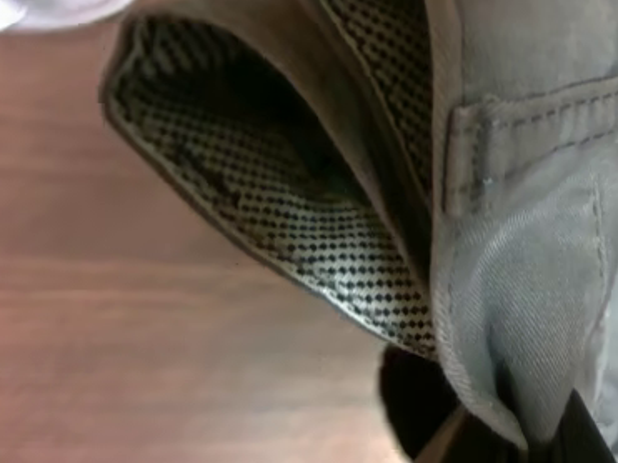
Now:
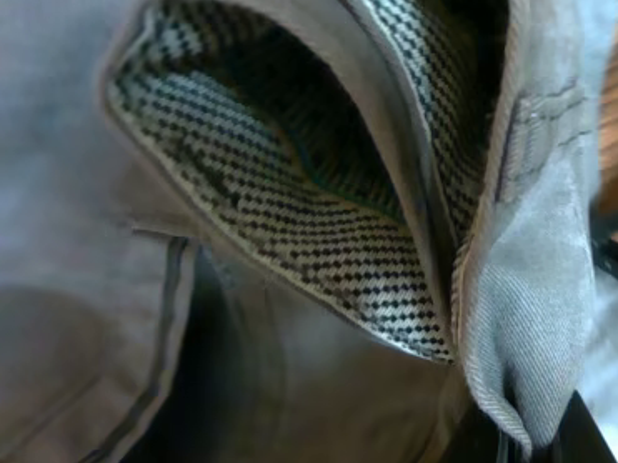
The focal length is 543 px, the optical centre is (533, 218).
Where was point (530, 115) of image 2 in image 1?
moved
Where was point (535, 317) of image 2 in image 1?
moved
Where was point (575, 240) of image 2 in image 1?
moved
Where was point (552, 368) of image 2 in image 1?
moved
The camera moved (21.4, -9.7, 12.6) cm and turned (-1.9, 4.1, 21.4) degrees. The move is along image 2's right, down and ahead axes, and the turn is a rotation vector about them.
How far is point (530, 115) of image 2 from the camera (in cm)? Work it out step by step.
Match in image 1: it moved, so can't triangulate
Depth by eye ≈ 9.0 cm
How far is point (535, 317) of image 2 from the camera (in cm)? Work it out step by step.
Match in image 1: it moved, so can't triangulate
Depth by eye ≈ 9.3 cm
